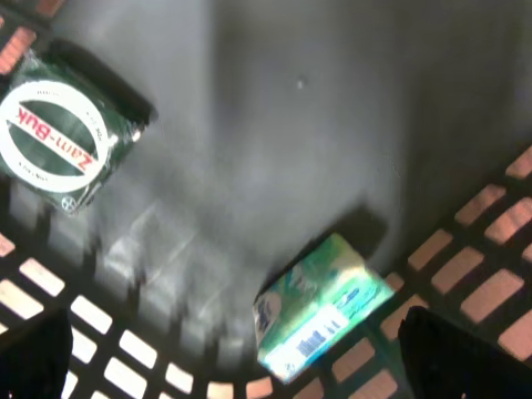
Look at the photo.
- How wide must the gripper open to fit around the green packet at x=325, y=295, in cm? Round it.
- 5 centimeters
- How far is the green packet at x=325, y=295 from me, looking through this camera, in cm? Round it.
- Maybe 19 centimeters.
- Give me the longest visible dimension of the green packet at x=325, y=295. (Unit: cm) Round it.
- That's around 8 centimeters.
